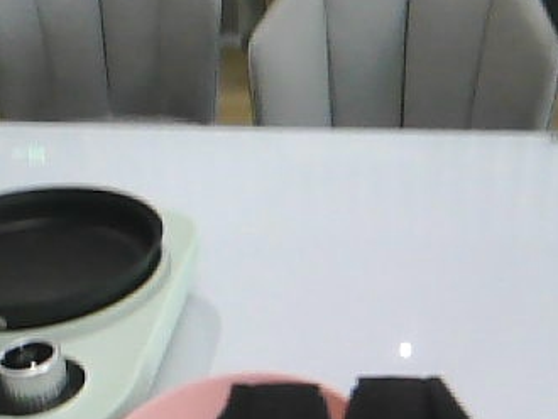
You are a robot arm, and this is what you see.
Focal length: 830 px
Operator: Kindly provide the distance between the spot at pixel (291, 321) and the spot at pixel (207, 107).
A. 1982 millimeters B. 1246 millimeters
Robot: B.
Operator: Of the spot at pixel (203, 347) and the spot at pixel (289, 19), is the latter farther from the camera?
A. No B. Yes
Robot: B.
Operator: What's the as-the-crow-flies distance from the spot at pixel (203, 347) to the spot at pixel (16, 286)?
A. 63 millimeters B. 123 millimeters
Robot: B.
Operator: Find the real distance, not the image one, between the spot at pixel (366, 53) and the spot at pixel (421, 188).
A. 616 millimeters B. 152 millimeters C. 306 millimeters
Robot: A.
